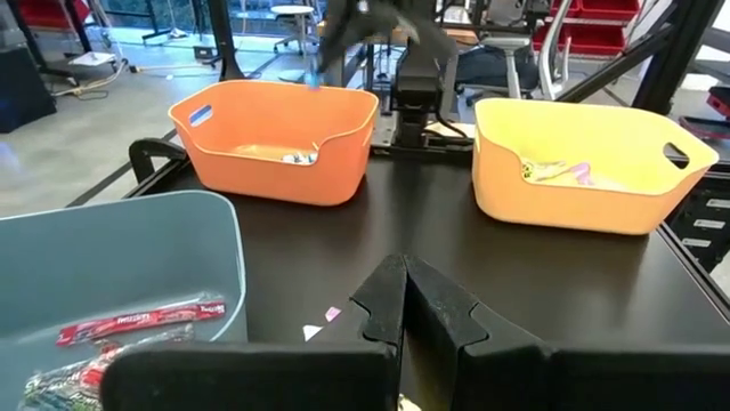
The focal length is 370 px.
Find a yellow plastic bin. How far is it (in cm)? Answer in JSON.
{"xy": [617, 138], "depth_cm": 56.2}
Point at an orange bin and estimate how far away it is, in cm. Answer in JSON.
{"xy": [249, 123], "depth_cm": 64.8}
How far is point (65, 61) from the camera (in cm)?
397.9
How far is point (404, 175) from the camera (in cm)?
61.5
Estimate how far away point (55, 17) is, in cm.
423.0
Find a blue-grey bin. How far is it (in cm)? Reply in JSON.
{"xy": [99, 262], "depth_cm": 34.1}
